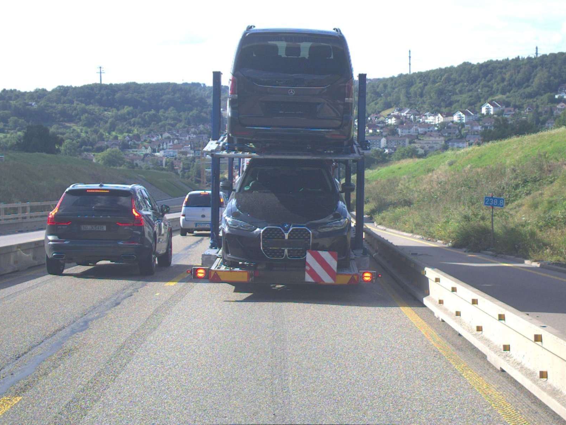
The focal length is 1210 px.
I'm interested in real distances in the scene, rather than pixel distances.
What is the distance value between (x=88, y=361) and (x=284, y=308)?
539cm

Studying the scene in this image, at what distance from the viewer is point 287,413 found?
27.5ft

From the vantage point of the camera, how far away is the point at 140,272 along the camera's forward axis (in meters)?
21.9

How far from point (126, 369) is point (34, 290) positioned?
829 centimetres

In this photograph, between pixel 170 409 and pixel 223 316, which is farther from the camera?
pixel 223 316

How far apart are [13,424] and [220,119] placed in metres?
12.2

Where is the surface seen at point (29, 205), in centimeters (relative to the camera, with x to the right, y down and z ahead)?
(-1241, -33, 5935)

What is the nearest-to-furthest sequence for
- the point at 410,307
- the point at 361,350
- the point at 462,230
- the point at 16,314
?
1. the point at 361,350
2. the point at 16,314
3. the point at 410,307
4. the point at 462,230

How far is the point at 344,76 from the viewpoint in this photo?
55.1 ft

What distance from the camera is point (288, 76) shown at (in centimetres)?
1683

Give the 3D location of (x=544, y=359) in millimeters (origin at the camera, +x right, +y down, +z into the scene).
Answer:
(1968, 1101, 9127)

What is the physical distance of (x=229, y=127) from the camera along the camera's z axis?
19.9 meters

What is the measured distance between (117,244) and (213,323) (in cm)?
680

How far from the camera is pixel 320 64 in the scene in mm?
16830

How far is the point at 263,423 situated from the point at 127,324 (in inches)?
234

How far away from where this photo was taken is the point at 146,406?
338 inches

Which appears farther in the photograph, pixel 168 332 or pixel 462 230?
pixel 462 230

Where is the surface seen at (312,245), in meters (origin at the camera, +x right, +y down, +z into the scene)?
(0.40, 0.45, 16.33)

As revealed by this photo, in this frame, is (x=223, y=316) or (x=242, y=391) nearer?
(x=242, y=391)

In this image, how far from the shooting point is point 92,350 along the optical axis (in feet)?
37.6

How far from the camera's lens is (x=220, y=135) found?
1969 centimetres

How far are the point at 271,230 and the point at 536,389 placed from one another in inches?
307

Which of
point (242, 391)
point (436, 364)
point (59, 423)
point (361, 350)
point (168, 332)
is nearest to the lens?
point (59, 423)
